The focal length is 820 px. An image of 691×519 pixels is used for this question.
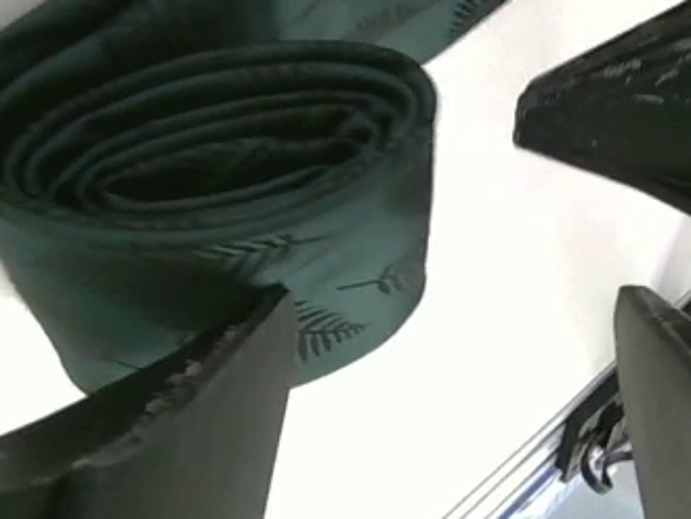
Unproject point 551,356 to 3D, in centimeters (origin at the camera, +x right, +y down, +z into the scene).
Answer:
(10.4, 4.9, 41.4)

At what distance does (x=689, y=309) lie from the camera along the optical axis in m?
0.550

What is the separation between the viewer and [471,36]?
225 millimetres

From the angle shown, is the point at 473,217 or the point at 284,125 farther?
the point at 473,217

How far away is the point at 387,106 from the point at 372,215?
0.019m

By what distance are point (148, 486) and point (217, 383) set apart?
0.023 meters

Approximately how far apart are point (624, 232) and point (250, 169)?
29.7cm

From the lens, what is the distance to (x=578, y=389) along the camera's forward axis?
0.478 meters

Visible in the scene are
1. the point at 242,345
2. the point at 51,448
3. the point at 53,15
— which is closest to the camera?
the point at 51,448

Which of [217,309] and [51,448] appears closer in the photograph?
[51,448]

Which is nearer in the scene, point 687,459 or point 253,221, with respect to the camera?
point 687,459

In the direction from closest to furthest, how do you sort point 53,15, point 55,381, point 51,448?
point 51,448
point 53,15
point 55,381

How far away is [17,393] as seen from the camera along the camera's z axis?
189 millimetres

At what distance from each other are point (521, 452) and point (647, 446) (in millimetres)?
352

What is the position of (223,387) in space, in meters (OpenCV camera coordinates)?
(-0.016, 0.016, 0.111)

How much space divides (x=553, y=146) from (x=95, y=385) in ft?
0.330

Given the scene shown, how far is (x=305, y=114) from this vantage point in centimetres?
14.3

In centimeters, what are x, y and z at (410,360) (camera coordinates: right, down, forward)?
(2.4, 3.6, 30.7)

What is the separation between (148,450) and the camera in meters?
0.086

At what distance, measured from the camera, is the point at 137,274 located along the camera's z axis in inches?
4.99

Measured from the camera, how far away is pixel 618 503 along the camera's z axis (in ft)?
2.418

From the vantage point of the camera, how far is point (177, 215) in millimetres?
126

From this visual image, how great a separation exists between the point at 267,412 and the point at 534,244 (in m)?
0.215
